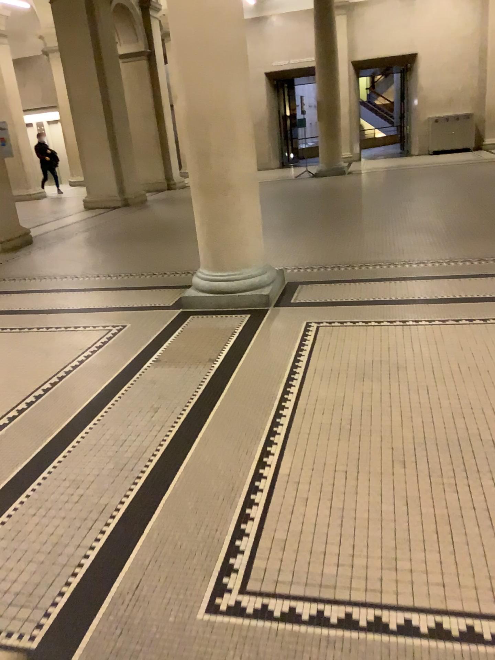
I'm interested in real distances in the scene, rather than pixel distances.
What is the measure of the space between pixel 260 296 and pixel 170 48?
1.88 metres

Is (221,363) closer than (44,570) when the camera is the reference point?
No

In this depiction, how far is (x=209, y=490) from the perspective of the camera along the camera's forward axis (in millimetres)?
2135

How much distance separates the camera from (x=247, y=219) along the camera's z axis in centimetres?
418

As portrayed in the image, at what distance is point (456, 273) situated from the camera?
4.47 m

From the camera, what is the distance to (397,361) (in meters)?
3.05

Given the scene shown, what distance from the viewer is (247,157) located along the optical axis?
13.2 ft

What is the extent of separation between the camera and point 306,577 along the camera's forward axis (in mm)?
1670

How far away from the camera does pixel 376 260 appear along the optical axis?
497 centimetres

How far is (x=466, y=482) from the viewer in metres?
2.02

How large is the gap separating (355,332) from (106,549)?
214cm

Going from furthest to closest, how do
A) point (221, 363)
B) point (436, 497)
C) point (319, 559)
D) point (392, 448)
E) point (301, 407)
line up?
point (221, 363)
point (301, 407)
point (392, 448)
point (436, 497)
point (319, 559)

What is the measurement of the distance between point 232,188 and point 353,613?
10.2ft

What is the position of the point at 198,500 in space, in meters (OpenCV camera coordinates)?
(-0.18, 0.67, 2.08)

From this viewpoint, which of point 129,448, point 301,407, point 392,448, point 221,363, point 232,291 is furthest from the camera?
point 232,291

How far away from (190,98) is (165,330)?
1.67 m

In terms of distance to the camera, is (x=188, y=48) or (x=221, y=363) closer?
(x=221, y=363)

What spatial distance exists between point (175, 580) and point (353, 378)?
1.50 m

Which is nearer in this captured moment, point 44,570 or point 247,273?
point 44,570

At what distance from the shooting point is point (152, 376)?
10.5 feet

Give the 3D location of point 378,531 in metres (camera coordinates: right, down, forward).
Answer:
(0.44, 0.69, 1.82)

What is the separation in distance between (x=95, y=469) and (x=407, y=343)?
192 cm

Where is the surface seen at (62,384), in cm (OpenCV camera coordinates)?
(-108, 36, 321)
